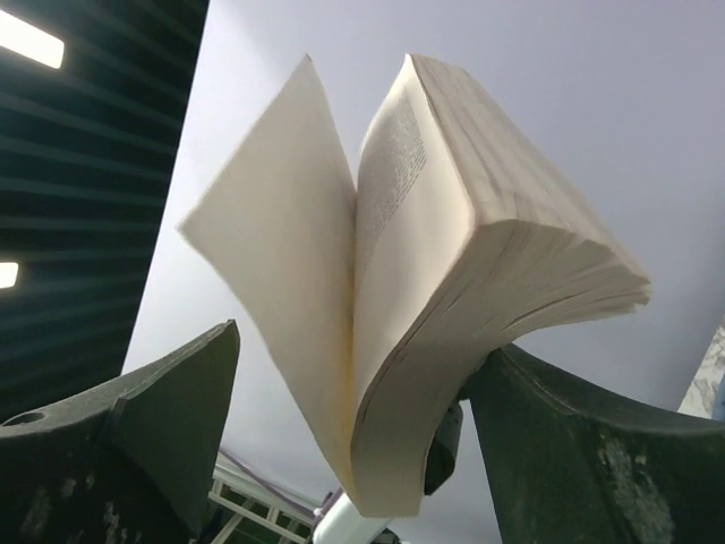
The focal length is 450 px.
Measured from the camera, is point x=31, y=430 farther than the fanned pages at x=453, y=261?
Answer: no
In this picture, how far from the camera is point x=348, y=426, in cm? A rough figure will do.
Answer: The camera is separated from point x=348, y=426 by 14 cm.
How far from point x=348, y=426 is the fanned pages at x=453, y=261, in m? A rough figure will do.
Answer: Going straight from the fanned pages at x=453, y=261 to point x=348, y=426 covers 0.07 m.
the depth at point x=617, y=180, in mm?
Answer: Point x=617, y=180 has a depth from the camera of 653 mm.
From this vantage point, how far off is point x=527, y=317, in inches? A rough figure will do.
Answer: The z-distance from the camera to point x=527, y=317 is 4 in.
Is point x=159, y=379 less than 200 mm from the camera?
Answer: yes
